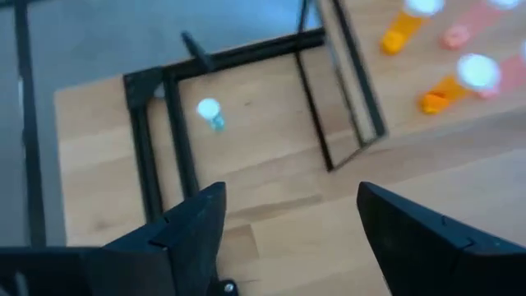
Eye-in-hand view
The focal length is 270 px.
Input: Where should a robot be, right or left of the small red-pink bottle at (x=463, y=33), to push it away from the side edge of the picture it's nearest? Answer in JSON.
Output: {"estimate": "right"}
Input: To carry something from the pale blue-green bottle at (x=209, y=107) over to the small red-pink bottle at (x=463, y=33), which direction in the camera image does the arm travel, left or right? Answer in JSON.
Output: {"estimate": "right"}
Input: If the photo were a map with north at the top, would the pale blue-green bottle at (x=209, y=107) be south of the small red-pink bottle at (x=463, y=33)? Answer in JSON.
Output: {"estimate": "yes"}
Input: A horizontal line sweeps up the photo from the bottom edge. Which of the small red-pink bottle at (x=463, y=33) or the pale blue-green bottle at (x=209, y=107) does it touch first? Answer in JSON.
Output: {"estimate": "the pale blue-green bottle"}
